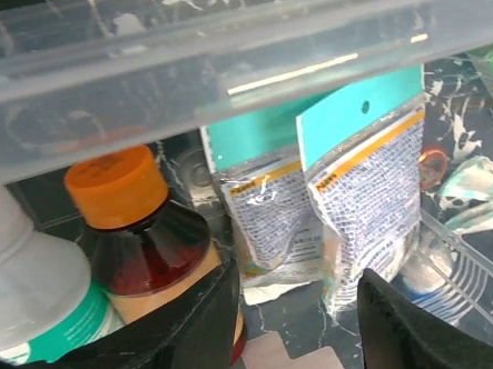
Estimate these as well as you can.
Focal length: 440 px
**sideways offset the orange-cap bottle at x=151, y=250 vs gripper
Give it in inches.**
1.9 inches left to line up with the orange-cap bottle at x=151, y=250.

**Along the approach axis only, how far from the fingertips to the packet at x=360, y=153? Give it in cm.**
Estimated 4.1 centimeters.

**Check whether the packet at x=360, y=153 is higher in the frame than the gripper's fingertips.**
Yes.

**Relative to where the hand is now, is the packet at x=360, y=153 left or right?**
The packet at x=360, y=153? right.

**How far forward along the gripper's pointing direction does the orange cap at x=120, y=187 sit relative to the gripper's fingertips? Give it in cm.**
Looks like 1.1 centimeters.

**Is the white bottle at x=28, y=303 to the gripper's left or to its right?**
My answer: left.

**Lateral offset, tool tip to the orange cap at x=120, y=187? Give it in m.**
It's 0.053 meters left.

